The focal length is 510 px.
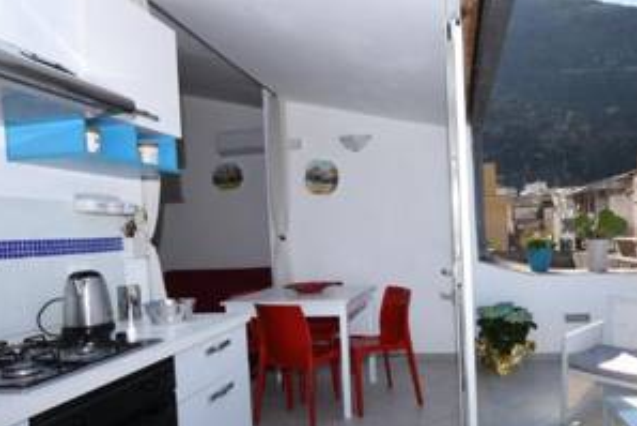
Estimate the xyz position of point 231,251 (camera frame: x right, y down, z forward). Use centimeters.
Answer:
(-87, 44, 554)

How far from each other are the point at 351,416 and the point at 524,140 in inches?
579

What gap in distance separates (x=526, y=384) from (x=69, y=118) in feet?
10.7

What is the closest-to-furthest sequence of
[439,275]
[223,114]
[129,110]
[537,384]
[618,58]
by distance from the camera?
[129,110] < [537,384] < [439,275] < [223,114] < [618,58]

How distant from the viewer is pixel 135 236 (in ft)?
8.68

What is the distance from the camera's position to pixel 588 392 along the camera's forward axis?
3138 mm

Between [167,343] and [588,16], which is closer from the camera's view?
[167,343]

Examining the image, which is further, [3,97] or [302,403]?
[302,403]

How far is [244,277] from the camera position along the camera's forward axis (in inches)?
210

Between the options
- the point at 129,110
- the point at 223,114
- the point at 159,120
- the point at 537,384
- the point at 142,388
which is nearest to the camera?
the point at 142,388

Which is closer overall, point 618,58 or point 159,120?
point 159,120

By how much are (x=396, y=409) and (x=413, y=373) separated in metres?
0.28

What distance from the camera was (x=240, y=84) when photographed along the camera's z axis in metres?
4.68

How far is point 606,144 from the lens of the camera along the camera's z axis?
16.8 m

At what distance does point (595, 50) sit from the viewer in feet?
61.3

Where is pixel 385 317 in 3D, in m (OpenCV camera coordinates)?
(0.48, 0.74, 3.43)

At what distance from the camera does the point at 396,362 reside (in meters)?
4.50

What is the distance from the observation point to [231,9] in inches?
109

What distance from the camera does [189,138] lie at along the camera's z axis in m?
5.72

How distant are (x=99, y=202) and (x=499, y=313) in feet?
9.79

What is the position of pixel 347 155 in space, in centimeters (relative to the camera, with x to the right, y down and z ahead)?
(31, -52, 483)

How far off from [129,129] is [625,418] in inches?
94.9

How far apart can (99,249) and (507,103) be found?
16024 mm
